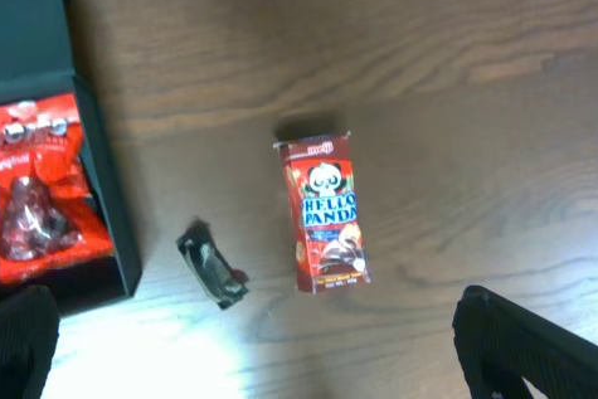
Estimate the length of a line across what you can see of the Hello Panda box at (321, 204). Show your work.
Real size ≈ 14.2 cm
Edge pixels: (311, 137), (335, 288)
Size in pixels = √((335 - 311)² + (288 - 137)²) = 153 px
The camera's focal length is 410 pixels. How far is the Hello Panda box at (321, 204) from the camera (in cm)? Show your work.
Depth = focal length × real size / size in pixels = 410 × 14.2 / 153 = 38.1 cm
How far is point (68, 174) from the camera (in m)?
0.35
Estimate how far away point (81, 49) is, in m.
0.39
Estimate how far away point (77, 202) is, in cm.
35.6
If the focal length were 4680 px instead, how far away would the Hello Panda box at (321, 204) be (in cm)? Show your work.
Depth = focal length × real size / size in pixels = 4680 × 14.2 / 153 = 434.4 cm
